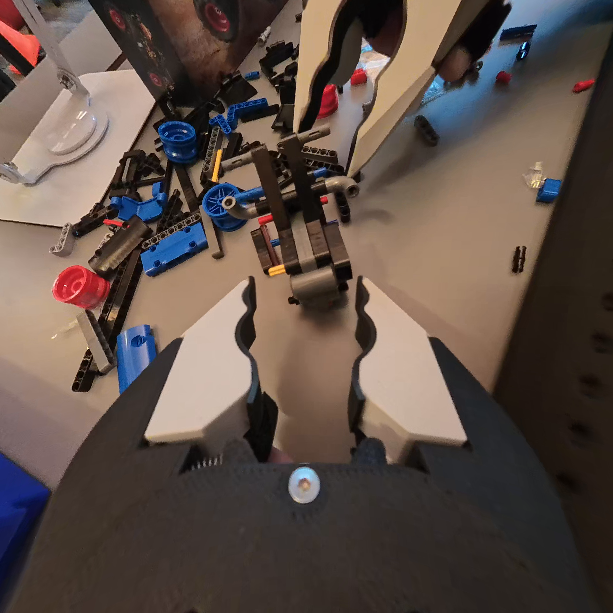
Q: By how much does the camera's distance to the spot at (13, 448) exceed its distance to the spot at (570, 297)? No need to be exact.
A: 55 mm.
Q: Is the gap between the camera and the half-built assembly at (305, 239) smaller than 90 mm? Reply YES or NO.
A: NO.
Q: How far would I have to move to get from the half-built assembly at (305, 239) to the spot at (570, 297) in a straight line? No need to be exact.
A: 135 mm.
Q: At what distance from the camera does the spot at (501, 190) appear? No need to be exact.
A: 173 mm.
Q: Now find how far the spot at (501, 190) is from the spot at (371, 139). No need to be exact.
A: 98 mm.
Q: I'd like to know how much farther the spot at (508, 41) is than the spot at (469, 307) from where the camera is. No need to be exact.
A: 62 mm.
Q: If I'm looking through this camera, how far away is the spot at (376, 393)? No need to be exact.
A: 71 mm.
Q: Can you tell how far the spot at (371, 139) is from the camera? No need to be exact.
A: 151 mm.
